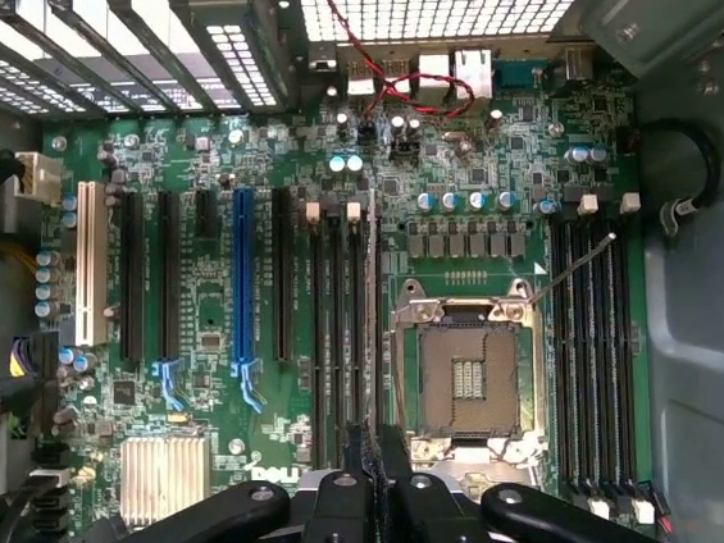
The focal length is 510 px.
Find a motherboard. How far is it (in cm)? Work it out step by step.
Position in the image: (262, 283)
Edge pixels: (41, 317), (643, 299)
Apparent size = √((643 - 41)² + (317 - 299)²) = 602 px
Actual size ≈ 31.8 cm
Distance from the camera = focal length × actual size / apparent size = 510 × 31.8 / 602 = 26.9 cm
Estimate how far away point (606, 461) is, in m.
0.249
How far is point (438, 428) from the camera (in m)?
0.258
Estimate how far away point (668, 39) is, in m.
0.186
